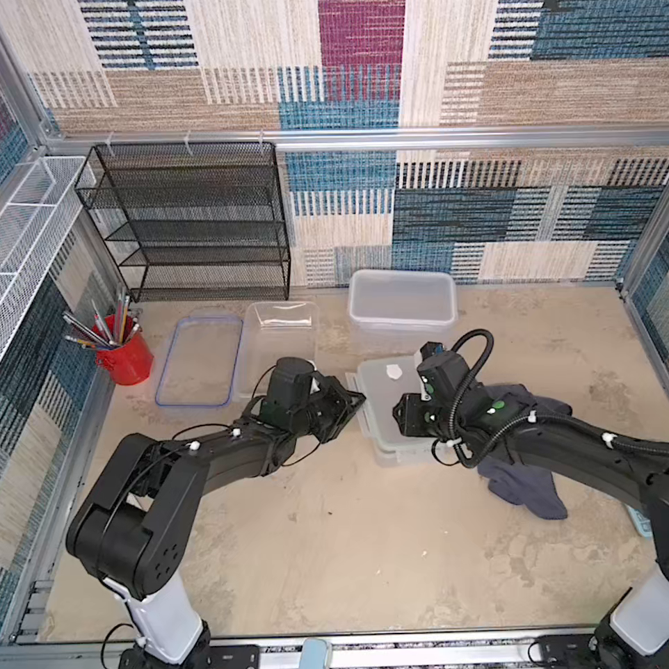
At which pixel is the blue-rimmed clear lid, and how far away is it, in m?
(198, 371), 1.115 m
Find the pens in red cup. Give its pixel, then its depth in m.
(124, 321), 1.030 m
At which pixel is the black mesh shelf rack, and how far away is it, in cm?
(181, 220), 111.2 cm
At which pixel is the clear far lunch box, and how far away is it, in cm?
(391, 309), 105.1 cm
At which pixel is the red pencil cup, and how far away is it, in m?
(129, 364), 1.030 m
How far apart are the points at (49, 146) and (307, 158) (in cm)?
45.6
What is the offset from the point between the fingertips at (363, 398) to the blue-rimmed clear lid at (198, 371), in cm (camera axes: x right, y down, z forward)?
-34.6, -3.8, 17.9
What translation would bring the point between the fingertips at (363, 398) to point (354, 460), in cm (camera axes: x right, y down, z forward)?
-1.6, 11.8, 3.2
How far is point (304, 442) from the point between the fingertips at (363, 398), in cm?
15.6
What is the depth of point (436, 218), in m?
1.13
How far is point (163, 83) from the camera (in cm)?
88.2
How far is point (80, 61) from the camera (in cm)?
85.3
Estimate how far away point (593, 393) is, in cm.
104.9
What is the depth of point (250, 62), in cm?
85.7
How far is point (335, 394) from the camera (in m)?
0.84
